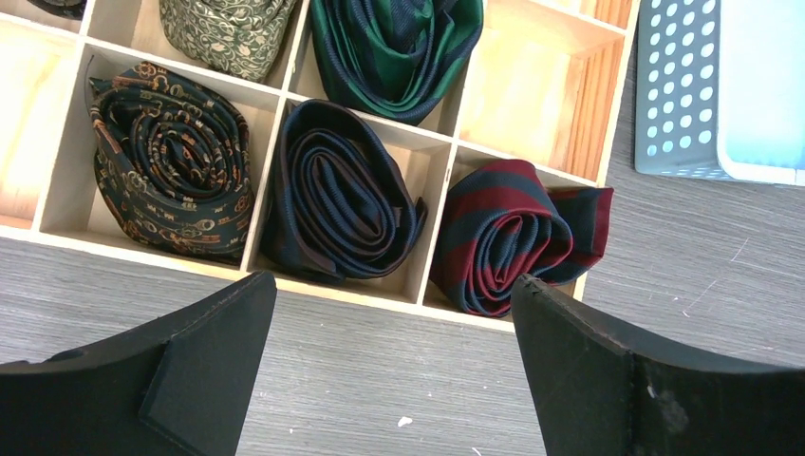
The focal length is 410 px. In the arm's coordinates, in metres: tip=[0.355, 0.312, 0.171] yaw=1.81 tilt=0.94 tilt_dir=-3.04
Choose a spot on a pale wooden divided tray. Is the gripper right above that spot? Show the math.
Pale wooden divided tray: at (529, 106)
Going straight down, the gripper lands at: (360, 272)
Offset right in the image ≈ 0.136 m
Offset up in the image ≈ 0.126 m
Image right, in the arm's axes = (cos(yaw), sin(yaw)) = (cos(1.81), sin(1.81)) = (-0.237, 0.972)
Image up, in the arm's axes = (-sin(yaw), cos(yaw)) = (-0.972, -0.237)
Move = offset right · image right + offset up · image up = 0.136 · (-0.237, 0.972) + 0.126 · (-0.972, -0.237) = (-0.155, 0.102) m
Goal = tip + move = (0.355, 0.312) + (-0.155, 0.102) = (0.200, 0.414) m
Length of the move = √((-0.155)² + 0.102²) = 0.186 m
Lined up (within 0.02 m)? 0.186 ≥ 0.02, so no
